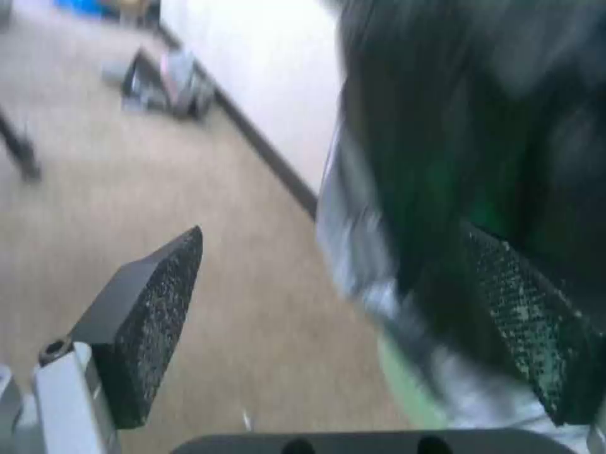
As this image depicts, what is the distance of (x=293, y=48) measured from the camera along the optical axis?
881 mm

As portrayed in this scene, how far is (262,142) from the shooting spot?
1.062 metres

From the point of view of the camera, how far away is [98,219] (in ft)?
1.990

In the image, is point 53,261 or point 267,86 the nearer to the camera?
point 53,261

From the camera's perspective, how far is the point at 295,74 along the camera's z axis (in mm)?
890

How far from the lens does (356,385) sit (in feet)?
1.803

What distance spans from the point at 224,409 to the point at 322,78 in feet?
2.078

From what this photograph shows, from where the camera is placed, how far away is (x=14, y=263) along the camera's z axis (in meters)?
0.480

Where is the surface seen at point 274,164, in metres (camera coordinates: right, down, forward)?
(-0.101, -0.156, 1.009)

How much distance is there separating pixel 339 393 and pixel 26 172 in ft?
2.326

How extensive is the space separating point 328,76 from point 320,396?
1.896 ft

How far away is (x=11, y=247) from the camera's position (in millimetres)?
497

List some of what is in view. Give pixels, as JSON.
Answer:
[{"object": "bag", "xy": [468, 127]}]

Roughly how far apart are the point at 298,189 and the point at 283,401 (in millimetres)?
528

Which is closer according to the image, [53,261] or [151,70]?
[53,261]

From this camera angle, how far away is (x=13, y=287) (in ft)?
1.487

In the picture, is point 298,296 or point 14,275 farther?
point 298,296

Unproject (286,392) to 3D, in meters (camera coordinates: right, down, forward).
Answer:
(-0.031, 0.200, 0.494)
